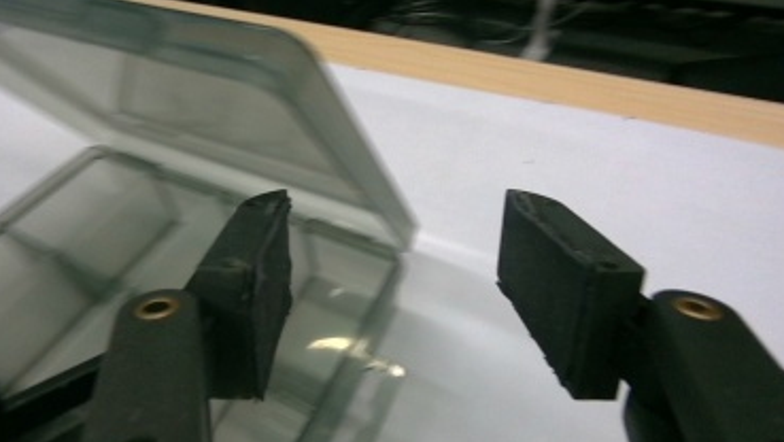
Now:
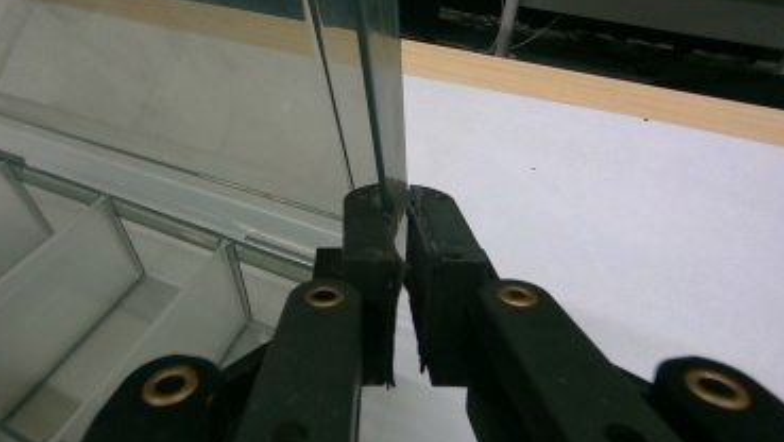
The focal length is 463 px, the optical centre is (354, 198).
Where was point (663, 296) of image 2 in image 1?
hidden
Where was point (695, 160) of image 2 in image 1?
[663, 154]
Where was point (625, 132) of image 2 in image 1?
[608, 131]
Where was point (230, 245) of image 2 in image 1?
[304, 223]
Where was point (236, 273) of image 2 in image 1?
[308, 242]
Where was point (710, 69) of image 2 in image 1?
[769, 37]
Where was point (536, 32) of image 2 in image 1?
[579, 7]
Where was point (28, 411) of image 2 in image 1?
hidden
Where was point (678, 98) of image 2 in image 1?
[672, 94]
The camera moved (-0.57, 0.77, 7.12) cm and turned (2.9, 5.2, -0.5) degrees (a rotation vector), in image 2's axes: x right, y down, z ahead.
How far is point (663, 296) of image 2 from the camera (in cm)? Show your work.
In image 1: hidden, so can't triangulate
Estimated depth ≈ 16.8 cm
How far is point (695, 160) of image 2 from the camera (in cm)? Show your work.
In image 1: (663, 154)
Lens distortion: small
Corrected for the turn = (663, 154) rotated by (-2.9, -5.2, 0.5) degrees = (605, 182)
Parallax in x = 605 − 695 = -90 px
Pixels from centre = 605 − 354 = 251 px
Depth = (focal length × move right − pixels from centre × move ahead) / parallax = (463 × (-0.57) − 251 × 7.12) / (-90) = (-263.91 − 1787.12) / (-90) = -2051.03 / (-90) = 22.8 cm
